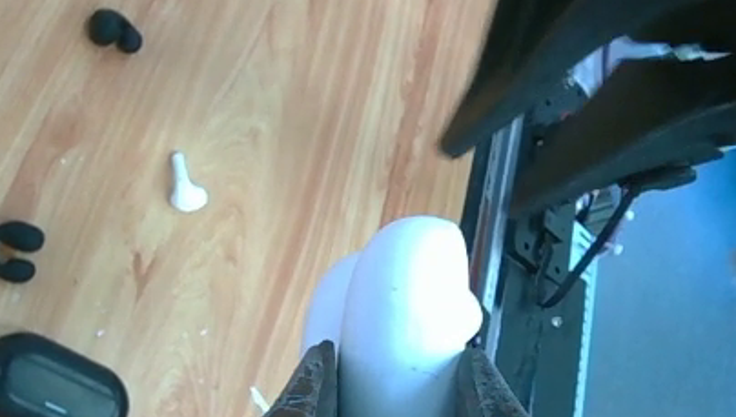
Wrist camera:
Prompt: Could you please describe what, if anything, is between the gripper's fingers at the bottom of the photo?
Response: A smooth, rounded, glossy white object is between the dark gripper fingers.

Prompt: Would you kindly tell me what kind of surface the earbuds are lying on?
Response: They are lying on a light brown tabletop with a wood-grain pattern.

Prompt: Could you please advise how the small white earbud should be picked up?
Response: Grip it gently by its narrow stem, using light force so that it isn't crushed or scratched.

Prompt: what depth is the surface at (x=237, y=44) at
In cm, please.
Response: 46.9

